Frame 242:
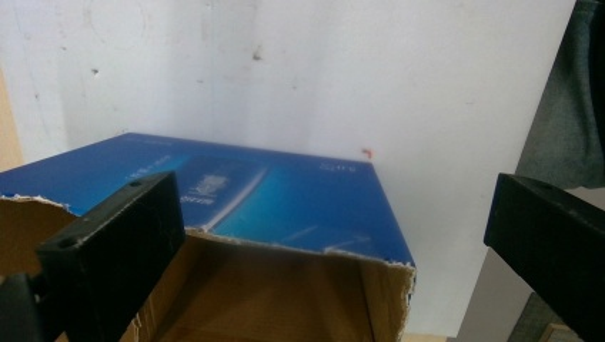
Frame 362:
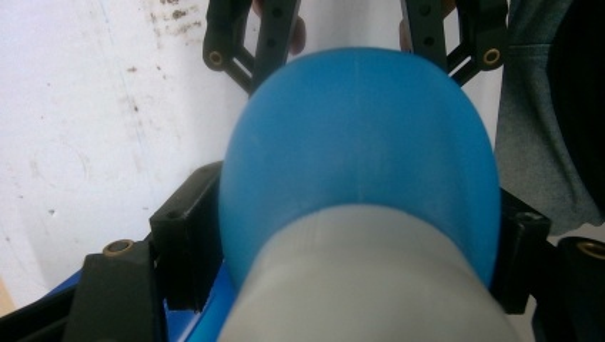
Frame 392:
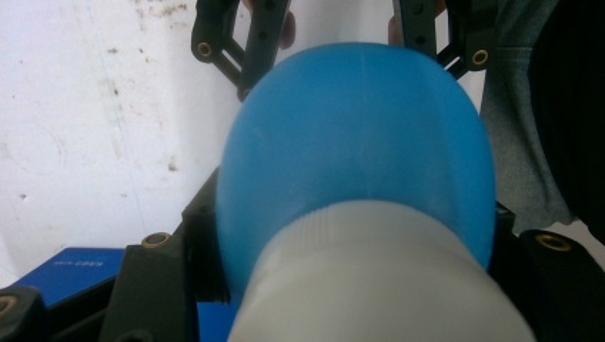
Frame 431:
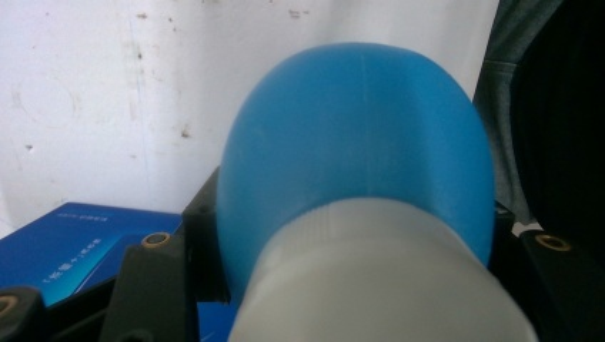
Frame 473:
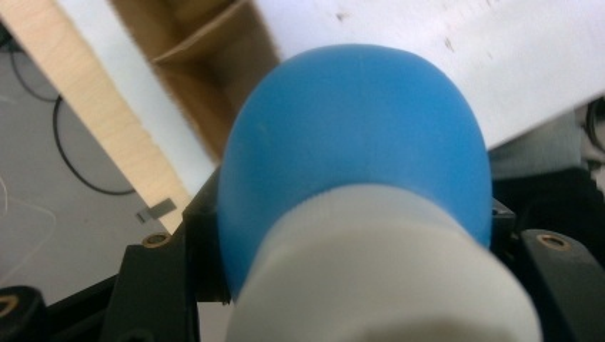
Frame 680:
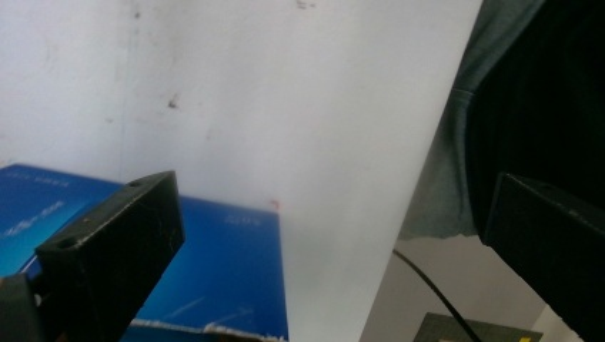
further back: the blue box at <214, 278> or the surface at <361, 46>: The surface at <361, 46>
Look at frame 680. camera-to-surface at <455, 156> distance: 16.7 inches
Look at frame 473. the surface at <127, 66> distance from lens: 16.3 inches
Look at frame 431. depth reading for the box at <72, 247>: 9.8 inches
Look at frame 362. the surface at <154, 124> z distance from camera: 10.5 inches
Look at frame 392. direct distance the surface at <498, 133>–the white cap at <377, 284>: 14.2 inches
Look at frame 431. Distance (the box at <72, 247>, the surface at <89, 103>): 5.0 inches
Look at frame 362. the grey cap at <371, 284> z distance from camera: 1.9 inches
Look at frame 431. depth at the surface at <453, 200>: 3.1 inches
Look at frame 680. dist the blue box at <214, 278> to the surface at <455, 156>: 14.2 inches
